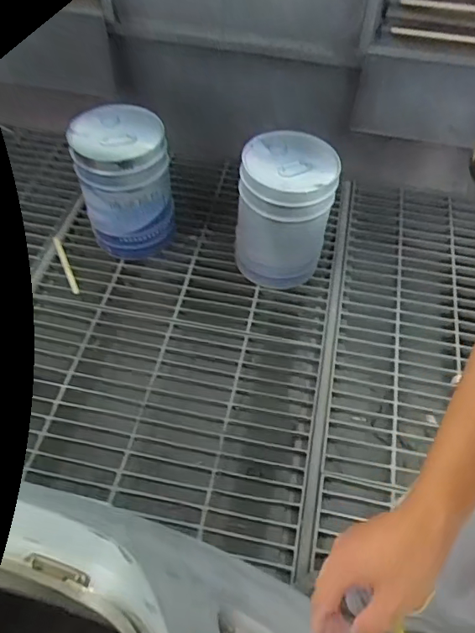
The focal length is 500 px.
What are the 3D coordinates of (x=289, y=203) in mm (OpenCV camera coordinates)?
(136, -292, 1303)

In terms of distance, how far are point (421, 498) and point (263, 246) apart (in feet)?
3.483

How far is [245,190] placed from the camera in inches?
52.81

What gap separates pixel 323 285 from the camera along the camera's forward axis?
156.4 cm

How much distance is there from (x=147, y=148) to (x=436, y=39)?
87.9 cm

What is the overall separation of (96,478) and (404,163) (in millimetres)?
1476

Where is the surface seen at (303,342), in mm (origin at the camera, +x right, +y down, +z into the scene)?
(190, 76, 1449)

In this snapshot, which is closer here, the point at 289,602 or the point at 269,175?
the point at 289,602

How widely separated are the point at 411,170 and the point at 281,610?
60.96 inches

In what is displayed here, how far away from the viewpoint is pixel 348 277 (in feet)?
5.256

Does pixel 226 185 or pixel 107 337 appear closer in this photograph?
pixel 107 337

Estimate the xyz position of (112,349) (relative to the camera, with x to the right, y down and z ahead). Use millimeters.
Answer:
(-353, 94, 1428)

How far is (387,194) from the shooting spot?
177.0cm

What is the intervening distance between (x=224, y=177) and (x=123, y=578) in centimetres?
148.2

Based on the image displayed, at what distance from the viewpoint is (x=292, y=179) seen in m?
1.308

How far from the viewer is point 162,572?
547 millimetres

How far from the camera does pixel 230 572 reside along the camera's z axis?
581 millimetres

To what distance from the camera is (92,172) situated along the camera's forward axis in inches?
53.49

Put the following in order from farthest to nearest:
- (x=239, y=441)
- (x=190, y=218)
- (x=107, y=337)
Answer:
(x=190, y=218) > (x=107, y=337) > (x=239, y=441)

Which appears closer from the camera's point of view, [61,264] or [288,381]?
[288,381]

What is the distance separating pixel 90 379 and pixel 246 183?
2.196ft

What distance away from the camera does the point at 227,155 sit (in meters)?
1.681

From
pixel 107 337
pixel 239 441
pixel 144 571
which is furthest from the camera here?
pixel 107 337
